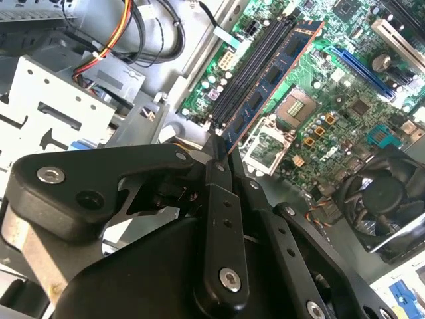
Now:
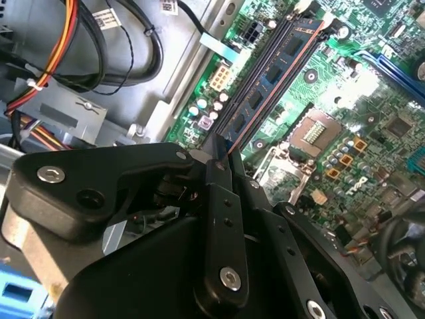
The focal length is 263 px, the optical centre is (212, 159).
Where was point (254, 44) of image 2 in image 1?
[252, 37]
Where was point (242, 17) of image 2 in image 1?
[245, 16]
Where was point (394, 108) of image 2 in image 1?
[356, 92]
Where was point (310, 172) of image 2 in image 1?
[291, 139]
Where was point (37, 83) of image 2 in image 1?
[99, 55]
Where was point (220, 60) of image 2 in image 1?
[227, 47]
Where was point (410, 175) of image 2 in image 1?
[369, 147]
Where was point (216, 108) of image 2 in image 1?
[222, 83]
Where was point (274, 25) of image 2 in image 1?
[268, 23]
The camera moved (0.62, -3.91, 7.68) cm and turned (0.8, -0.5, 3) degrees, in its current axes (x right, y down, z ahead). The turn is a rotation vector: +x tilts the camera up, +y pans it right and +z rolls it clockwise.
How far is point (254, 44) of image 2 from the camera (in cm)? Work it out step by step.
Match in image 1: (252, 37)
Lens distortion: small
Corrected for the turn = (252, 37) rotated by (-0.8, 0.5, -3) degrees = (248, 39)
Disparity in x = 248 − 254 = -6 px, too small to triangulate
Depth by eye ≈ 20.5 cm
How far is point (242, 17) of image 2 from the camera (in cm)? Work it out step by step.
Match in image 1: (245, 16)
Lens distortion: small
Corrected for the turn = (245, 16) rotated by (-0.8, 0.5, -3) degrees = (240, 19)
Disparity in x = 240 − 242 = -2 px, too small to triangulate
Depth by eye ≈ 19.8 cm
